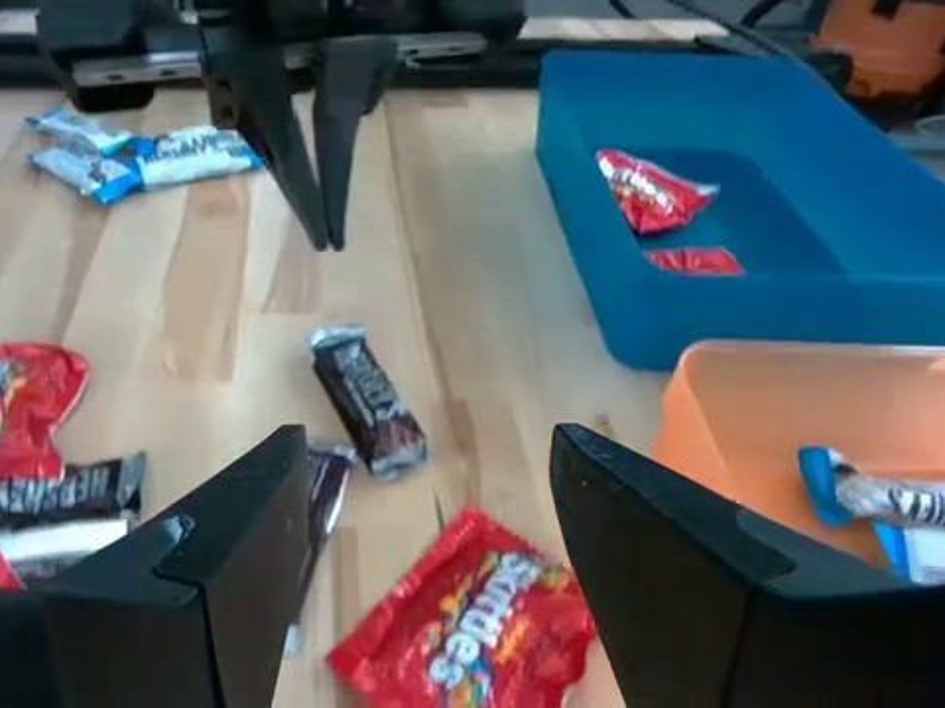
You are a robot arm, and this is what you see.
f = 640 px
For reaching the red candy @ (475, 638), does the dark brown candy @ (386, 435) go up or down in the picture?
down
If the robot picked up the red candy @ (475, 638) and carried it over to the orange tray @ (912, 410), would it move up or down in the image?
up
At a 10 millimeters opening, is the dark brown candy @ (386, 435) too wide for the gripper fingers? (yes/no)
Yes.
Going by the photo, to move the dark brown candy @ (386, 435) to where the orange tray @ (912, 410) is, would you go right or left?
right
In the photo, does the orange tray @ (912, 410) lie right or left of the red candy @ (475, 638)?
right
